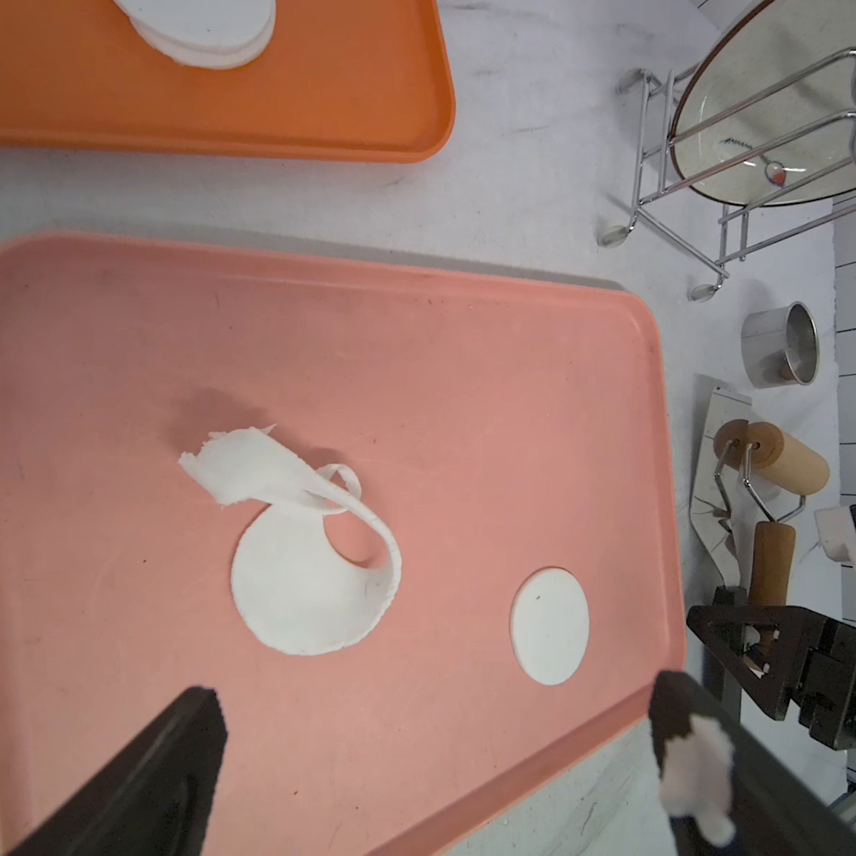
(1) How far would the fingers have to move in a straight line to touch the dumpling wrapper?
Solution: 22.6 cm.
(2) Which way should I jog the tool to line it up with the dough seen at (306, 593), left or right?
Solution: Left.
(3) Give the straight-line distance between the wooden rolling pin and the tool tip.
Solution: 42.3 cm.
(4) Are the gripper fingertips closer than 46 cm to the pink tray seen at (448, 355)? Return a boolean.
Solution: True
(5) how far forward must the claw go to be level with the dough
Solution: 9.7 cm.
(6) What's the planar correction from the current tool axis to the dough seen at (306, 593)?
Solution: Left: 4.4 cm, down: 7.0 cm.
